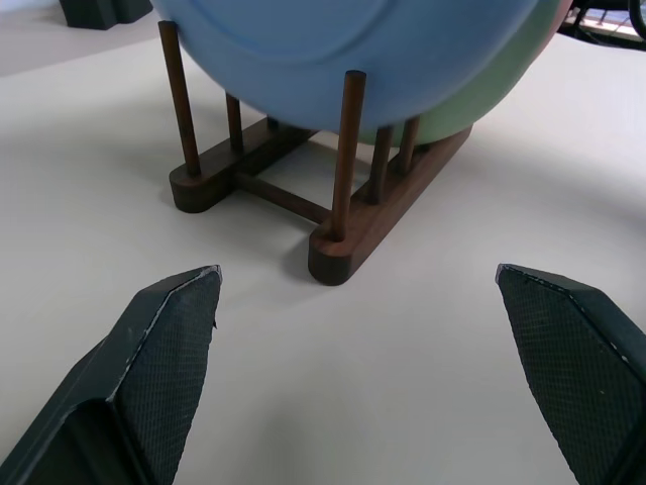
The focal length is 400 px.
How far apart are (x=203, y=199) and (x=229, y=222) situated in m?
0.021

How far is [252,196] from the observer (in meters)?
0.248

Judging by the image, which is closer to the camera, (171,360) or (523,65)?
(171,360)

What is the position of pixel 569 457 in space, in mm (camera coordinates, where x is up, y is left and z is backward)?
(-40, -46, -74)

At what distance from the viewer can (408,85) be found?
0.152m

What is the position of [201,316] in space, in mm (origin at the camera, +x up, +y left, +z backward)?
(-16, 27, -88)

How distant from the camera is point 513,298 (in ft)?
0.313

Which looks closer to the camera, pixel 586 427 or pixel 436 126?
pixel 586 427

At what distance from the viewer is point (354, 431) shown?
13.6cm

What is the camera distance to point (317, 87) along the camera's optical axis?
0.164 metres

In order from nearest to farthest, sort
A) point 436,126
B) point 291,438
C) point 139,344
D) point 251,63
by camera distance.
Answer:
point 139,344
point 291,438
point 251,63
point 436,126

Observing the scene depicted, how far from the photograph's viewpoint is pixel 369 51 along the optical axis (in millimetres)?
142

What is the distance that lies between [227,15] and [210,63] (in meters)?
0.030

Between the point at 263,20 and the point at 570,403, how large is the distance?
6.17 inches

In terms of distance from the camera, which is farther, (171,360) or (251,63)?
(251,63)

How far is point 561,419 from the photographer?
0.077m

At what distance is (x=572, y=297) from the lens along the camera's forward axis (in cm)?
7.4

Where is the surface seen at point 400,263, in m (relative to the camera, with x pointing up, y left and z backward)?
(-0.011, -0.040, -0.211)

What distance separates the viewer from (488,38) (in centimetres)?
13.6

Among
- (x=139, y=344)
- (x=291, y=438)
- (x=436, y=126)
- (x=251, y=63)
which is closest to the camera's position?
(x=139, y=344)

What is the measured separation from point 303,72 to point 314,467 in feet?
0.472

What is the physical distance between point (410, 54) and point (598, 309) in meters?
0.105
